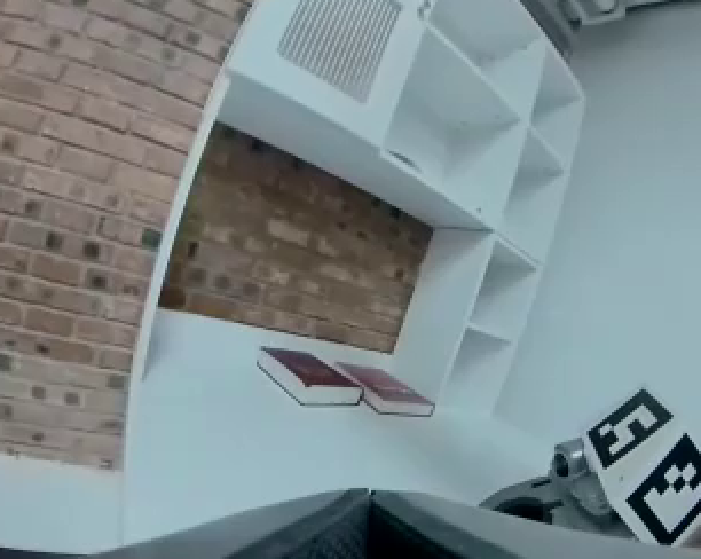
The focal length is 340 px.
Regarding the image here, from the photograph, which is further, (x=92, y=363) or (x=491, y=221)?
(x=491, y=221)

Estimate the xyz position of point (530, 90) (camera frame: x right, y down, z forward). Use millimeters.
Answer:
(520, -573, 905)

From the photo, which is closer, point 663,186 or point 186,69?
point 186,69

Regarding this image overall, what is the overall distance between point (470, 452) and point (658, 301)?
0.880 metres

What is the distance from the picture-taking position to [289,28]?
1.755ft

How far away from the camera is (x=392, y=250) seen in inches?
43.92

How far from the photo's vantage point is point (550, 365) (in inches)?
45.16

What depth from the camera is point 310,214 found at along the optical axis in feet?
3.142

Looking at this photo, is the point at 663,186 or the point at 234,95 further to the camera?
the point at 663,186

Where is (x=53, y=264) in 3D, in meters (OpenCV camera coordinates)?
(-0.668, -0.050, 0.660)

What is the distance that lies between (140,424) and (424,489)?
0.416m

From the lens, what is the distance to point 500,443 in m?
0.771

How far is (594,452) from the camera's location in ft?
0.571

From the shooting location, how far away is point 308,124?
643 millimetres

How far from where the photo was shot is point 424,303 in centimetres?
102.8

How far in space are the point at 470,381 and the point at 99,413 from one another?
1.125m

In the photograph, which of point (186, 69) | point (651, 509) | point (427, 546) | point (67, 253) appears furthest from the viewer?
point (186, 69)

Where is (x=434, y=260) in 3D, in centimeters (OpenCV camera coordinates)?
(25.5, -6.2, 104.7)

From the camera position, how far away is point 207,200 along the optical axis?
81.8 centimetres

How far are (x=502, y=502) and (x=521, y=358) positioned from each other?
1.171 meters

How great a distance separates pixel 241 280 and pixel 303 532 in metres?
0.865

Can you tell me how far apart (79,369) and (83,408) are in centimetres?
10.6

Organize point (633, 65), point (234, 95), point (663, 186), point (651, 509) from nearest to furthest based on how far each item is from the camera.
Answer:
point (651, 509) < point (234, 95) < point (663, 186) < point (633, 65)
